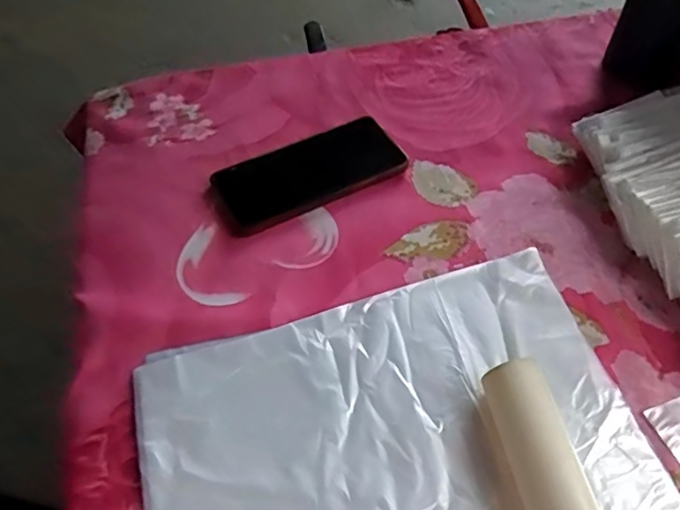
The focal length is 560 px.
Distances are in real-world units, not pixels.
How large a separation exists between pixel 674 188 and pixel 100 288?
45.8 centimetres

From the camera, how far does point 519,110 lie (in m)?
0.544

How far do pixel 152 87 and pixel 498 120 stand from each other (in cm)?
34.4

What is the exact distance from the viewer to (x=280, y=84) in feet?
1.900

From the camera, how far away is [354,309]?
16.09 inches

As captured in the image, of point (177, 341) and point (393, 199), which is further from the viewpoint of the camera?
point (393, 199)

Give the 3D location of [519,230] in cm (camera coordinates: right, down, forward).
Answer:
(15.0, -2.0, 45.5)

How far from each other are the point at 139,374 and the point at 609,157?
407mm

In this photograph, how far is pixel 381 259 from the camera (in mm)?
445

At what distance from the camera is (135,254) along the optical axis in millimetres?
473

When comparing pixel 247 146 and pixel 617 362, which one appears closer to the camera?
pixel 617 362

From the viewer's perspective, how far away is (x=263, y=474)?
34.4 cm

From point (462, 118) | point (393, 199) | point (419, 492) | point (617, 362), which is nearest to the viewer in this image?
point (419, 492)

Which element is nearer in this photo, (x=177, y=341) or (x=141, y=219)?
(x=177, y=341)

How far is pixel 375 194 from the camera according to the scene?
48.9 centimetres

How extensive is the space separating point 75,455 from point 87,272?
0.507ft

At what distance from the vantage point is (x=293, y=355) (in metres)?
0.391

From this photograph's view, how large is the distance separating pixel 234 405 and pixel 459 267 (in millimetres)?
198

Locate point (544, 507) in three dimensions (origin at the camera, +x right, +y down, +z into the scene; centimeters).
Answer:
(11.5, 14.2, 29.7)

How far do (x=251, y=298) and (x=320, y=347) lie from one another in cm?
7.0

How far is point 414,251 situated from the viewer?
17.70 inches

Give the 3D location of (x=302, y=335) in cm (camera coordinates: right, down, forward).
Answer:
(-2.7, 5.8, 40.0)

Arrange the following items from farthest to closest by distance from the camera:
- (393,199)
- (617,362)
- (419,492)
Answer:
(393,199) → (617,362) → (419,492)
